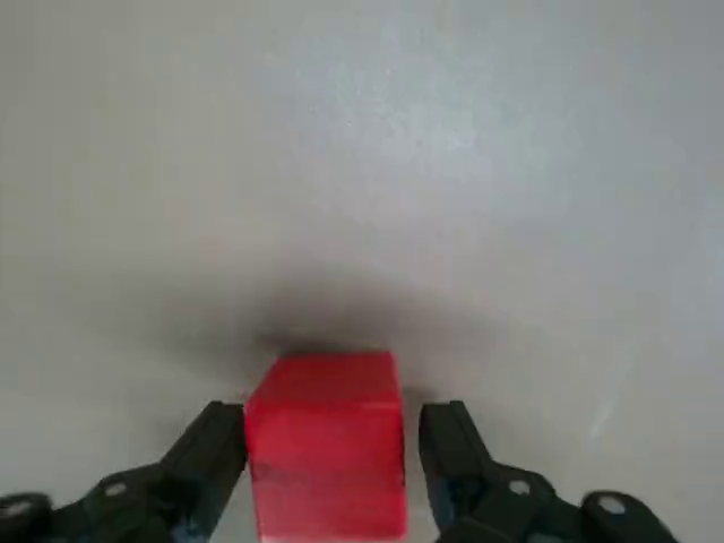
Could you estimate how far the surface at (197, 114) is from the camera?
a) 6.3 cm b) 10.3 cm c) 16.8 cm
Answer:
c
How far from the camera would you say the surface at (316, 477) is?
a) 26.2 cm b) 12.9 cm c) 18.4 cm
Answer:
b
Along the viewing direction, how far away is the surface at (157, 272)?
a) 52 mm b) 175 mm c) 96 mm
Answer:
b
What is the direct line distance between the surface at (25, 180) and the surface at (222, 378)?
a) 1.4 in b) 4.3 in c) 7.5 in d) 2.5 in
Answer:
b
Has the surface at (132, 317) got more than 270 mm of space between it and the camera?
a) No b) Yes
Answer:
a
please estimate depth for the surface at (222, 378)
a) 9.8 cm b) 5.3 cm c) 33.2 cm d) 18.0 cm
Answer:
d
